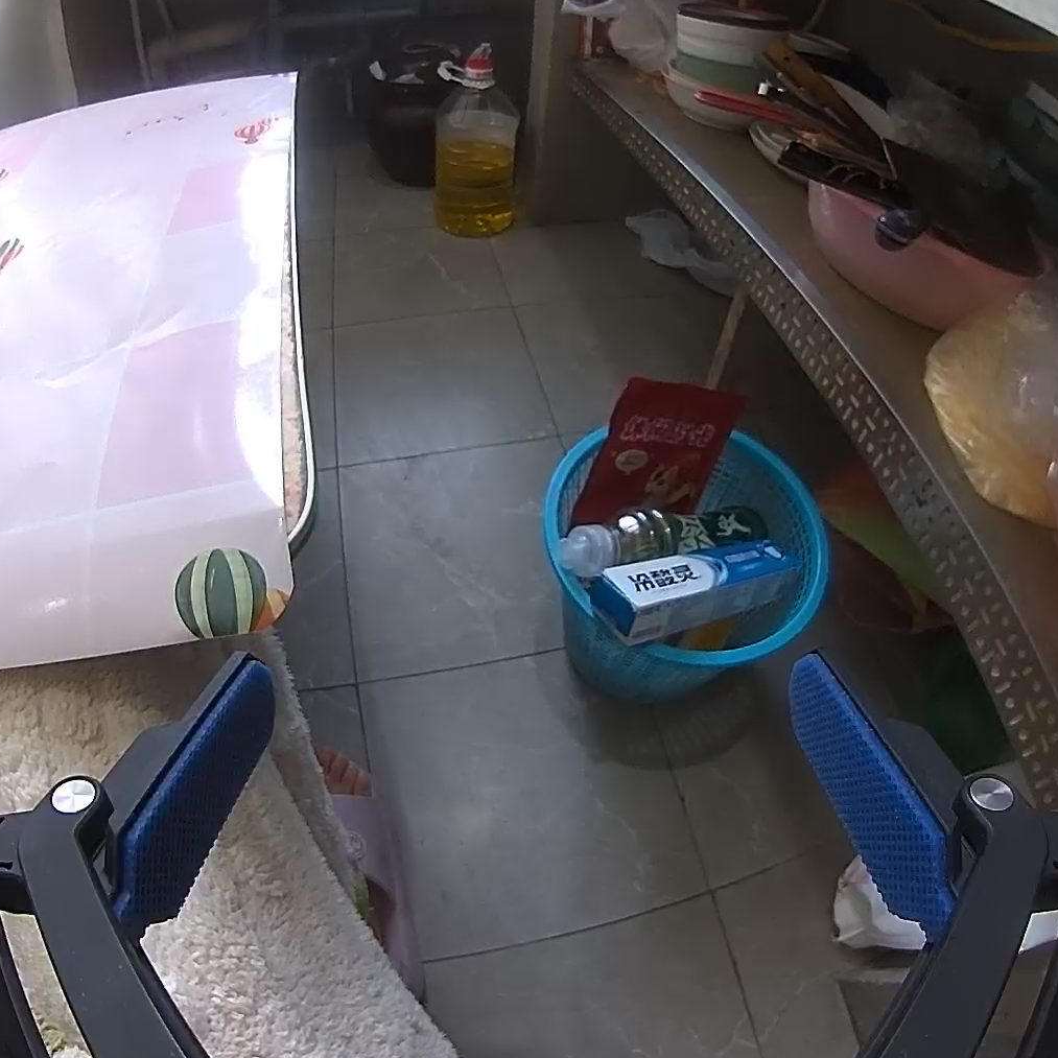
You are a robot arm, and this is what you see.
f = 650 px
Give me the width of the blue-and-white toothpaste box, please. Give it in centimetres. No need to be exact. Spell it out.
Six centimetres
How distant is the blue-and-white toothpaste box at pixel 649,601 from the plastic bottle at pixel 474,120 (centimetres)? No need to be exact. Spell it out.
Ninety-nine centimetres
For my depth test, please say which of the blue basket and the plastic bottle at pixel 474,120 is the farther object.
The plastic bottle
